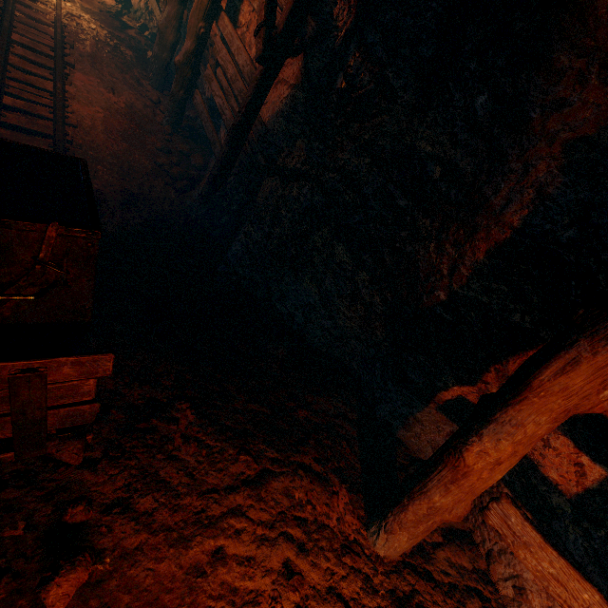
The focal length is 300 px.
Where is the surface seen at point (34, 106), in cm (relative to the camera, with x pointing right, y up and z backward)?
(-416, 304, -469)

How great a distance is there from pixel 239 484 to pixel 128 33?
1068 cm

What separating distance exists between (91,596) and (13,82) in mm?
6806

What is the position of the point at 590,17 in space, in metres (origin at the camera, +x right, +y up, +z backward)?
(1.64, 1.64, -1.74)

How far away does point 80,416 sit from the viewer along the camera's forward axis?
2.05 m

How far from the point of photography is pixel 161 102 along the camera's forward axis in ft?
23.1

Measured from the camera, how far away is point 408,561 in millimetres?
2539

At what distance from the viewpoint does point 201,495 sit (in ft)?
7.26

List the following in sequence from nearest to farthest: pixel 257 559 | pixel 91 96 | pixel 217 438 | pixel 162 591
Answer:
pixel 162 591, pixel 257 559, pixel 217 438, pixel 91 96

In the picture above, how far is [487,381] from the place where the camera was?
262 cm

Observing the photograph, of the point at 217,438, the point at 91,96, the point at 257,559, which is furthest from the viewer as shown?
the point at 91,96

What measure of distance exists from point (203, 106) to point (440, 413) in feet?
21.2

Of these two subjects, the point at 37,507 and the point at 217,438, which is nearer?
the point at 37,507

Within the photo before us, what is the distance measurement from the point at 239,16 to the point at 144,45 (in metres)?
4.47

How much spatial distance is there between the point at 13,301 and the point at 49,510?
1.29m

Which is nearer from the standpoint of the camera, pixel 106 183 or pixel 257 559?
pixel 257 559

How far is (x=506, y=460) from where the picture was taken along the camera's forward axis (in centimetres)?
184

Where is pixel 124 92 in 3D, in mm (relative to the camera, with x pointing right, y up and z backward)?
(-3666, 4327, -6223)

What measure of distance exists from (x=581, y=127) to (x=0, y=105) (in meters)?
6.77

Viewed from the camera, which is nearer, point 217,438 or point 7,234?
point 7,234

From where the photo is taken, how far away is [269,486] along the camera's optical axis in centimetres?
244

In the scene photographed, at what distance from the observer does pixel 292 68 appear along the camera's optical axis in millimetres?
4055

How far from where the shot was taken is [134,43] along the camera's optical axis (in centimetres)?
767
